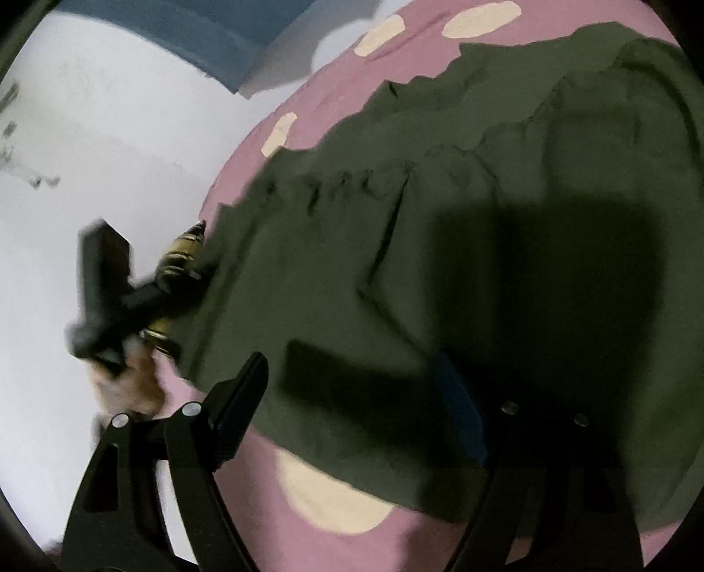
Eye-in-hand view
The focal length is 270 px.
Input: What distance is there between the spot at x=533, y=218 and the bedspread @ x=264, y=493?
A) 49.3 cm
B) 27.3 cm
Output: B) 27.3 cm
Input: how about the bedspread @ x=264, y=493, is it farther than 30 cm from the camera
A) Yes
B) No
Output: B) No
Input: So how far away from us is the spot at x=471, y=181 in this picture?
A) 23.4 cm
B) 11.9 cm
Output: B) 11.9 cm
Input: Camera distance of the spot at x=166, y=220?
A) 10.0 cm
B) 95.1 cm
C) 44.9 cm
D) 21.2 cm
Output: B) 95.1 cm
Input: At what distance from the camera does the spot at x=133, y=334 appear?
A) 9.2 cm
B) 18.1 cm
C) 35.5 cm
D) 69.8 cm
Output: B) 18.1 cm
